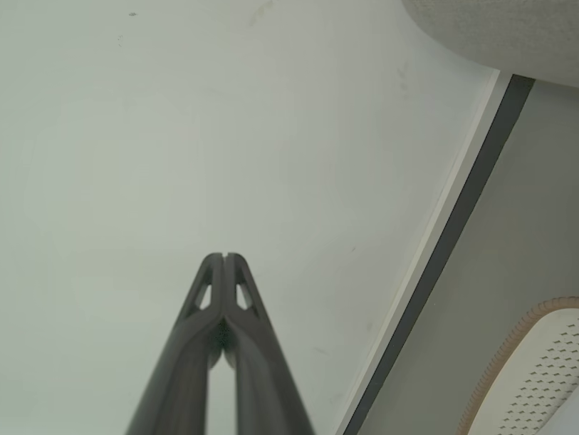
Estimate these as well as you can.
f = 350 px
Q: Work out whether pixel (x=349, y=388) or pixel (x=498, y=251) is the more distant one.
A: pixel (x=349, y=388)
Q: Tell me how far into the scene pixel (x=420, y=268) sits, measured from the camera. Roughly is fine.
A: 73cm
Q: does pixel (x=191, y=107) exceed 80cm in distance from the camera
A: no
